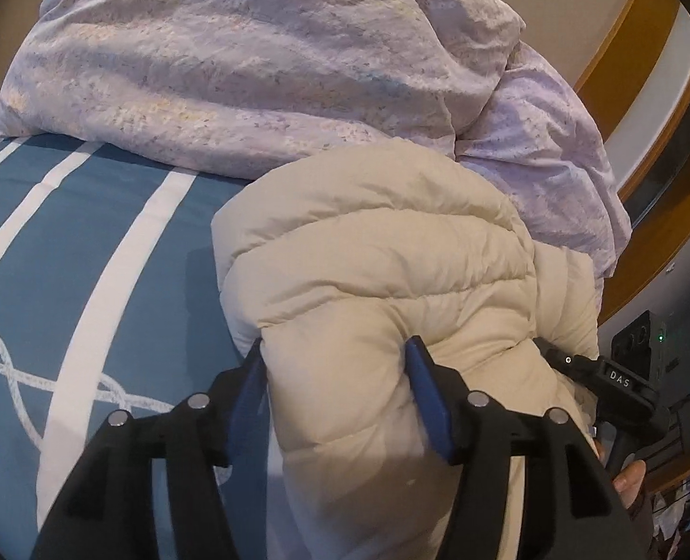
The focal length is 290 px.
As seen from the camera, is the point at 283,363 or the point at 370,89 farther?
the point at 370,89

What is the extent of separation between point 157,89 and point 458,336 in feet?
1.062

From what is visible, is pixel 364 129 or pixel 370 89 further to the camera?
pixel 364 129

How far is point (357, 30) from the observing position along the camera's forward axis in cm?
19.8

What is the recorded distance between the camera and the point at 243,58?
0.198 m

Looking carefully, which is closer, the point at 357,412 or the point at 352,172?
the point at 357,412

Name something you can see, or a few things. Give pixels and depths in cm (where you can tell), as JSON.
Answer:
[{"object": "bed", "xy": [55, 267]}, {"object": "crumpled lilac duvet", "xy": [263, 69], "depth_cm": 20.9}, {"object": "cream puffer jacket", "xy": [377, 267], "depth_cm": 12.2}]

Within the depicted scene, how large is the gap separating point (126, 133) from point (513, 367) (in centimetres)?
36.3

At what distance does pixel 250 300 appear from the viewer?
0.121 meters

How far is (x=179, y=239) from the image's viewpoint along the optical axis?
0.198 metres

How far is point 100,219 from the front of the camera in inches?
6.59

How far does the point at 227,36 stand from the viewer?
0.183m

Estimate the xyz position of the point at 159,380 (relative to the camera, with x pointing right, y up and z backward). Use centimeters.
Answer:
(-10.5, -5.8, -13.4)

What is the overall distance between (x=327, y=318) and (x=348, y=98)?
0.236 m

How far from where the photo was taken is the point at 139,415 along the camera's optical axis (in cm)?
11.6

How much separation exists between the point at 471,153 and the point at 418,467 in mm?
374

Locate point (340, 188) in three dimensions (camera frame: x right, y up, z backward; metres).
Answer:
(-0.002, 0.044, -0.134)

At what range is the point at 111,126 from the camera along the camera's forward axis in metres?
0.182
